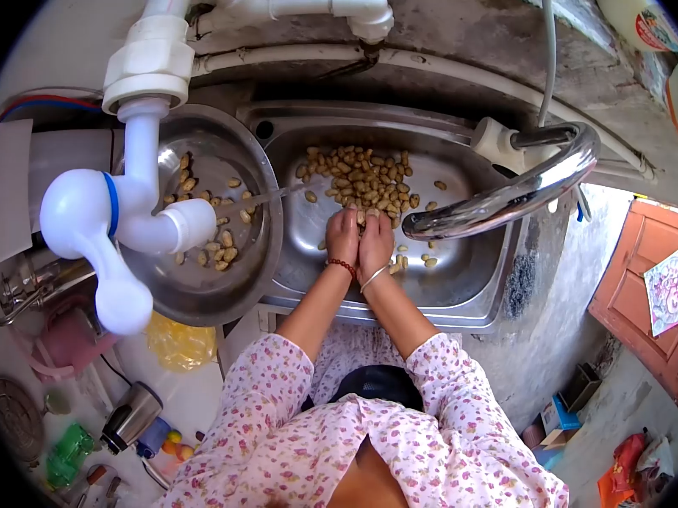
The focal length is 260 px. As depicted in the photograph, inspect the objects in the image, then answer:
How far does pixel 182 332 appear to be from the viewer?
0.435 metres

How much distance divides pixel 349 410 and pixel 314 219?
0.424m

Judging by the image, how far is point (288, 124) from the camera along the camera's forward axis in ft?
1.258

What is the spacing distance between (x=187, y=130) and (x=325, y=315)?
0.429 m

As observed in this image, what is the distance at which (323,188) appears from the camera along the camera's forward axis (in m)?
0.579

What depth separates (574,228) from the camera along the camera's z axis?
1032mm

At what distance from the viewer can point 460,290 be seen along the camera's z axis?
481 millimetres

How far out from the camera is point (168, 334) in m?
0.398

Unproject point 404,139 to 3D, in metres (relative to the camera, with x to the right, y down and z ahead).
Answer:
(0.142, -0.254, 0.524)

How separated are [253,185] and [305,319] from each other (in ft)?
0.732

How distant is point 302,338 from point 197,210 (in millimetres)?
278

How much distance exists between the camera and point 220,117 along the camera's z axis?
0.949 feet

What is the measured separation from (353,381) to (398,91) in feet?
1.834

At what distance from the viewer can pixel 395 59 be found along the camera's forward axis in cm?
21.8

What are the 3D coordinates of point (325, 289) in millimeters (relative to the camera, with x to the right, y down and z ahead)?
(-20, 55, 402)

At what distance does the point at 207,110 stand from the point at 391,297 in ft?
1.252

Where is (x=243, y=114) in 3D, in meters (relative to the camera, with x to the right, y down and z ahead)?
(-0.163, -0.233, 0.372)

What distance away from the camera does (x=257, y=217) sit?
1.361 ft
